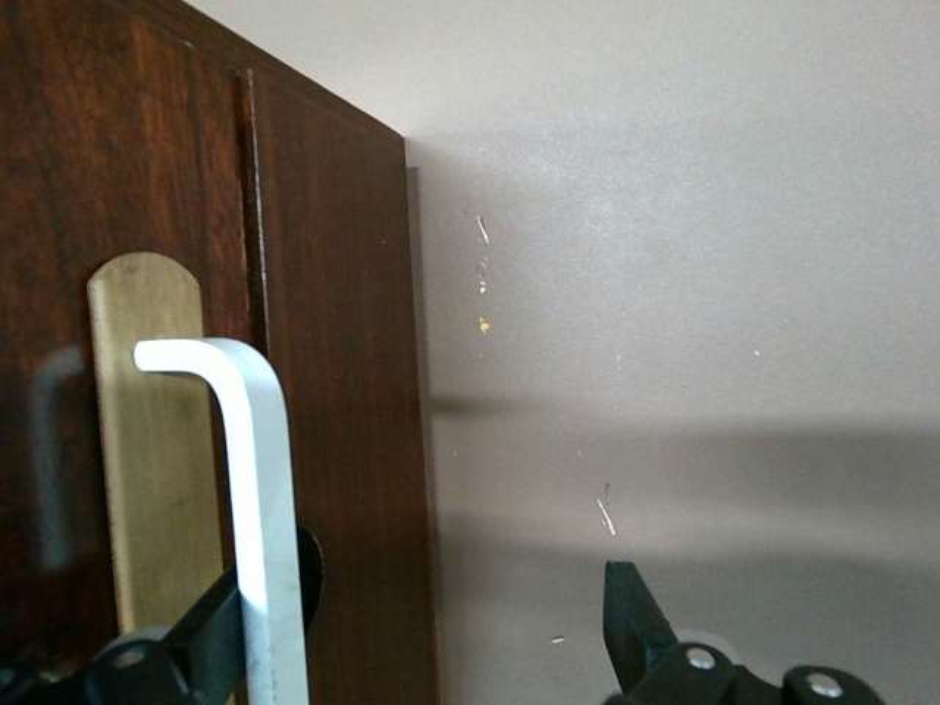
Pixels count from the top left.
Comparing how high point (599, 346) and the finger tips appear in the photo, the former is higher.
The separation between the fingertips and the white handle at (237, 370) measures 3.2 inches.
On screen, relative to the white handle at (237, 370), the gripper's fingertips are lower.
